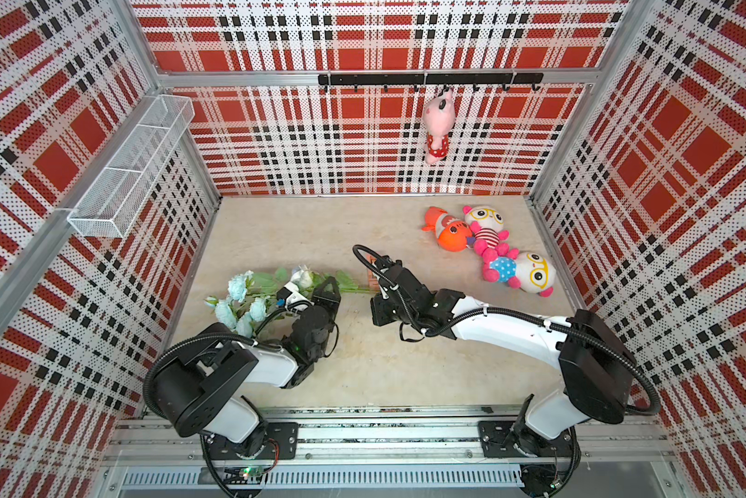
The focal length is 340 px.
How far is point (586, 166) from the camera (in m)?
1.01
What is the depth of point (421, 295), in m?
0.65
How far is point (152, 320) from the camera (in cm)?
91.1
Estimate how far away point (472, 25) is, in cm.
83.4
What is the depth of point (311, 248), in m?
1.10
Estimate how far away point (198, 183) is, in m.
1.16
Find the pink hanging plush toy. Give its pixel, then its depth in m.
(439, 112), 0.916 m
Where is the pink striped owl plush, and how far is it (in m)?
(487, 224), 1.064 m
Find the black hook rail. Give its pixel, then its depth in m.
(506, 79), 0.900 m
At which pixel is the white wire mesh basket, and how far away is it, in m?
(114, 200), 0.710 m
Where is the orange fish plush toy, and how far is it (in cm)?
(452, 234), 101.3 cm
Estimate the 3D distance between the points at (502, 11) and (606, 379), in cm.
80.6
